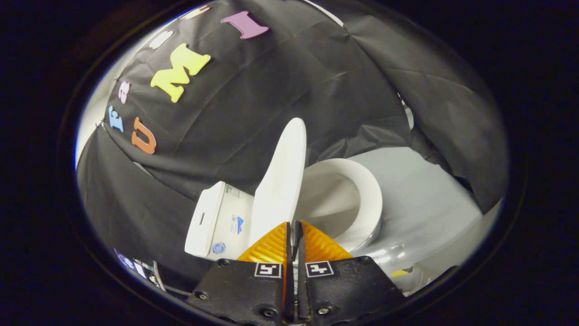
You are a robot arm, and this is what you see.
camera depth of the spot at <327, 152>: 1.103 m
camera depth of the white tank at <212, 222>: 0.406 m
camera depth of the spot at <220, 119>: 0.809 m
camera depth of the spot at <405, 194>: 0.566 m
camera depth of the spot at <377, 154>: 0.869 m
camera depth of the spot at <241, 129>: 0.892 m
